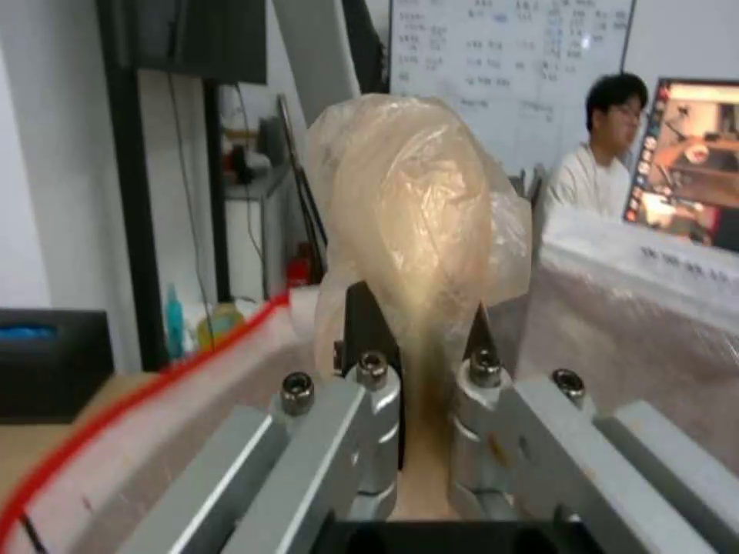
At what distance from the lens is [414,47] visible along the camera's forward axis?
2514 millimetres

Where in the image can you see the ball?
[416,223]

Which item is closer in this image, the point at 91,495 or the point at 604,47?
the point at 91,495

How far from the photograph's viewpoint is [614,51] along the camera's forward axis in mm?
2591

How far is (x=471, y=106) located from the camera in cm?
263.2

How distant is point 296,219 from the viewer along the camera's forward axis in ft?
9.56

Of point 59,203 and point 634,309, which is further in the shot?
point 59,203

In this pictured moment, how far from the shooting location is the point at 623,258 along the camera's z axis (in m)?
0.26

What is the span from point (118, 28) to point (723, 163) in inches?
55.05

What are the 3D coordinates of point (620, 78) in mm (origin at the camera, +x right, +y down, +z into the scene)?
(1167, -699, 1729)

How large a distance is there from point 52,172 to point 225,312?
0.48 m

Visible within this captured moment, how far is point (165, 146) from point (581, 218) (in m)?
1.08

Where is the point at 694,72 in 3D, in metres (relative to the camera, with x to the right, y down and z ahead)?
(2.248, -1.065, 2.568)

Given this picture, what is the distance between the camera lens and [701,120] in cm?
101.4

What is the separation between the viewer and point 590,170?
6.066ft

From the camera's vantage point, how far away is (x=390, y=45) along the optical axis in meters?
2.51

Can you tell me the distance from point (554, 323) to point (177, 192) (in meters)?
1.11

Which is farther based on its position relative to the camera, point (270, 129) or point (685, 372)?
point (270, 129)
